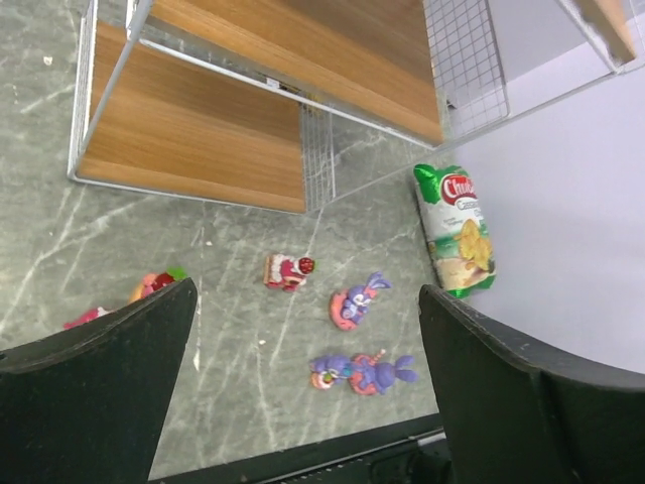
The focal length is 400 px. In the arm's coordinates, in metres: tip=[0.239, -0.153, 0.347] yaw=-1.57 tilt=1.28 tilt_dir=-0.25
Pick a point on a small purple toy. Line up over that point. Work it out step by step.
Small purple toy: at (348, 305)
Where the gripper would land: (98, 336)
Error right in the picture: about 0.310 m
Error up in the picture: about 0.063 m
Picture right, in the arm's axes = (cos(yaw), sin(yaw)) = (cos(-1.57), sin(-1.57)) = (0.001, -1.000)
Picture up, in the arm's axes = (-sin(yaw), cos(yaw)) = (1.000, 0.001)
Move = error right * picture right + error up * picture up = 0.310 * (0.001, -1.000) + 0.063 * (1.000, 0.001) = (0.063, -0.310) m
Goal = tip + move = (0.239, -0.153) + (0.063, -0.310) = (0.302, -0.463) m
Length of the move = sqrt(0.063^2 + (-0.310)^2) = 0.316 m
Lined up before moving (within 0.02 m)? 0.316 >= 0.02, so no
